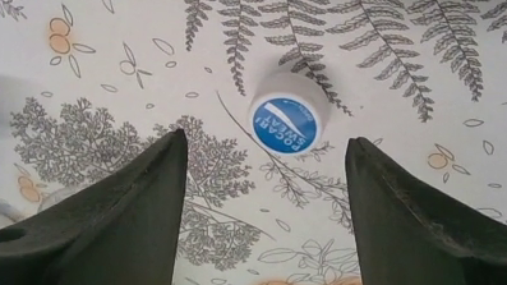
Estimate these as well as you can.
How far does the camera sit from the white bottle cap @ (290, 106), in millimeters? approx. 186 millimeters
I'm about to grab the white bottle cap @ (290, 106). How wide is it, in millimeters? approx. 27 millimeters
